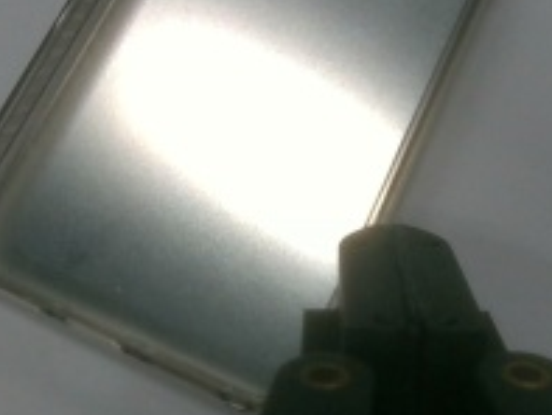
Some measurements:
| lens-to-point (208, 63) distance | 13.4 cm |
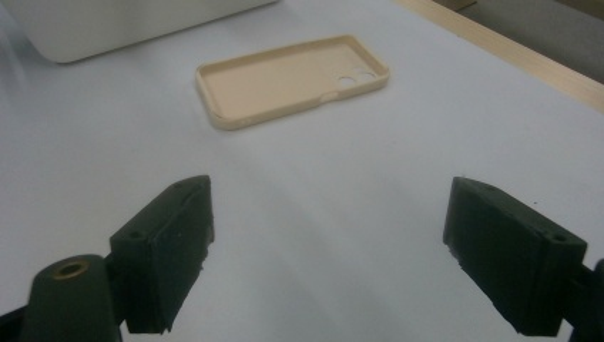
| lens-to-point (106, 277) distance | 6.0 cm |
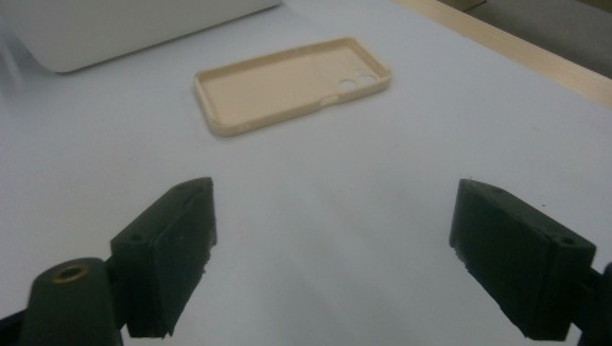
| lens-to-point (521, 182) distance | 22.6 cm |
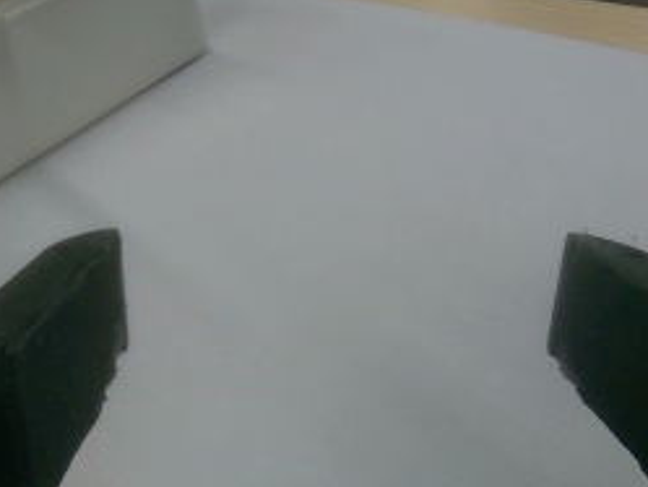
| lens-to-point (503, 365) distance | 22.7 cm |
